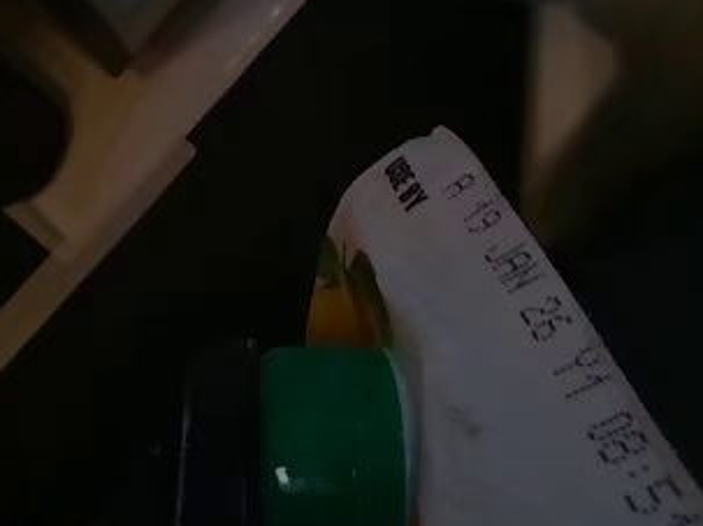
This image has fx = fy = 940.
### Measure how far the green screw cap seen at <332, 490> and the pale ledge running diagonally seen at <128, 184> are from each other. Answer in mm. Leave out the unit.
608

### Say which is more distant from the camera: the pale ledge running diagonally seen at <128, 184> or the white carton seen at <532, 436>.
pale ledge running diagonally

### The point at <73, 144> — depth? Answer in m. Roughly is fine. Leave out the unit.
0.66

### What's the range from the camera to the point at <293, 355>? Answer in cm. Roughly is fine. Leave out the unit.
9

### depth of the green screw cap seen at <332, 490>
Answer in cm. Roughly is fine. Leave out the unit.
8

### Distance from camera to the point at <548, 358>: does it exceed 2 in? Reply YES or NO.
YES

